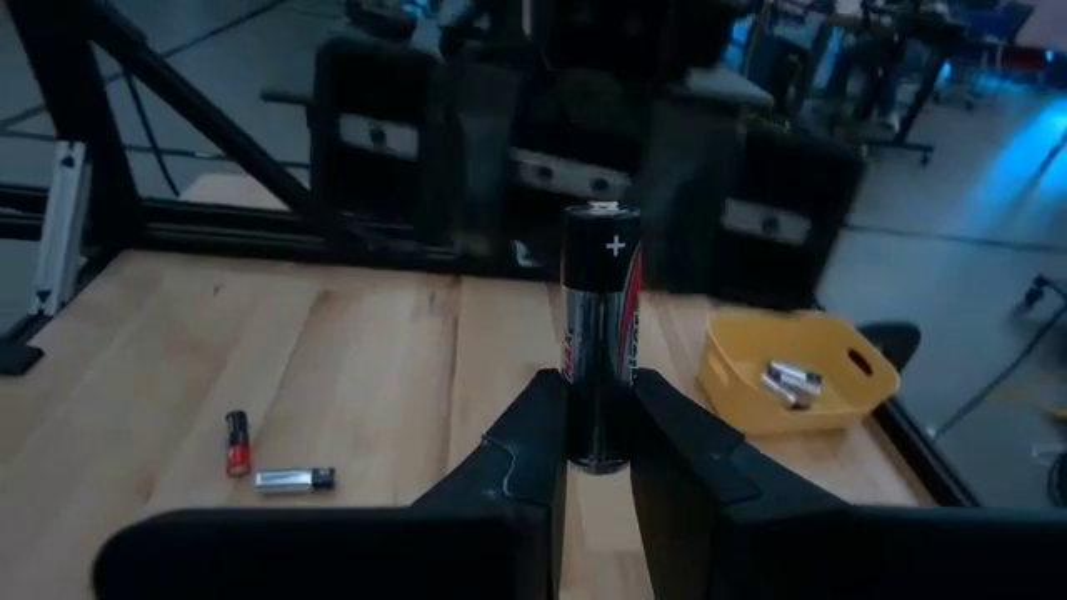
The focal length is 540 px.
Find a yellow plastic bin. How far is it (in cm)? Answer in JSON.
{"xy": [809, 340], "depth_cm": 52.4}
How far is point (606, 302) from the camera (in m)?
0.093
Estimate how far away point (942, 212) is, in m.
3.345
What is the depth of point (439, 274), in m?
0.585
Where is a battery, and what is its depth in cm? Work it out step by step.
Location: (602, 224)
Opposite edges: (564, 338), (637, 338)
Size in the image = 637 - 564 = 73 px
Real size ≈ 1.3 cm
Distance from the camera = focal length × real size / size in the image = 540 × 1.3 / 73 = 9.6 cm
